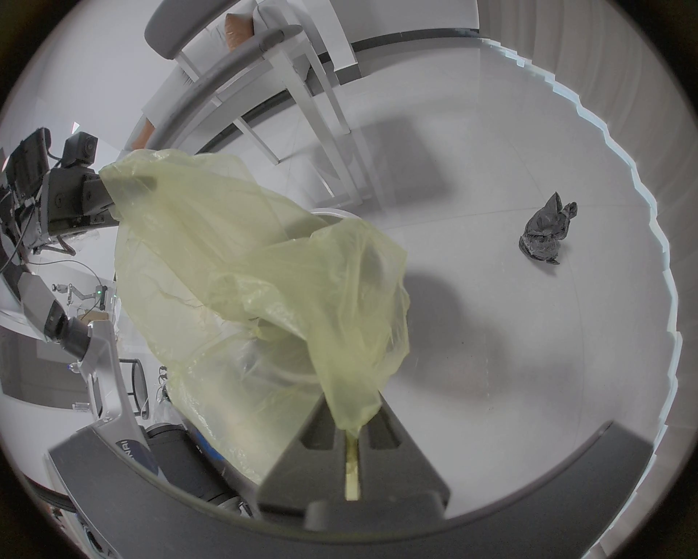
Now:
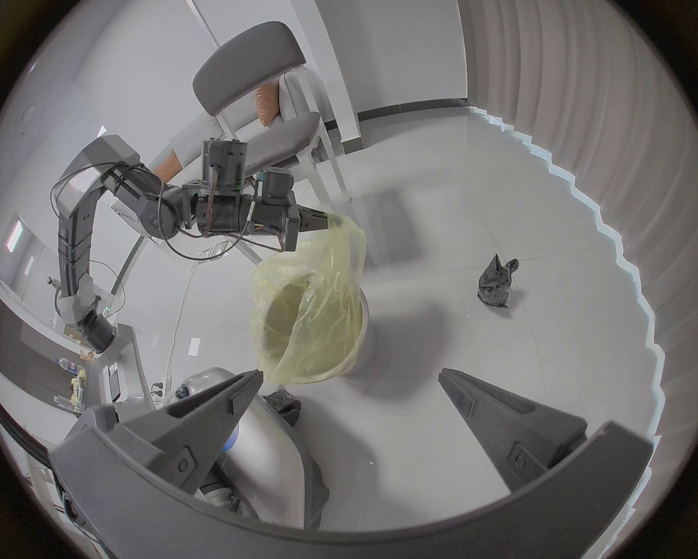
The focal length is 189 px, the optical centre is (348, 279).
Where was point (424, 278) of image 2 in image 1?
[451, 222]
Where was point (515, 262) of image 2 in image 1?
[574, 206]
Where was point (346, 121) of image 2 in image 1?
[338, 48]
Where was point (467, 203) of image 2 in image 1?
[496, 134]
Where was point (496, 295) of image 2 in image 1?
[549, 247]
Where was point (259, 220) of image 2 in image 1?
moved
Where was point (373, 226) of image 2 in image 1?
[382, 160]
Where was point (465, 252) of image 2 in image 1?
[500, 190]
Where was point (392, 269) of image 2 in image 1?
[410, 211]
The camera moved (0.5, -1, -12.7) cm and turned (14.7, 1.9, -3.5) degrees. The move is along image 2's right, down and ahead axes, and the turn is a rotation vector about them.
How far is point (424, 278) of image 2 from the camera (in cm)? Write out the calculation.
Same point in image 1: (451, 222)
Lens distortion: too large to triangulate
Estimated depth: about 57.6 cm
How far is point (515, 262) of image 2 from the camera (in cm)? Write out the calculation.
Same point in image 1: (574, 206)
Lens distortion: too large to triangulate
Estimated depth: about 35.8 cm
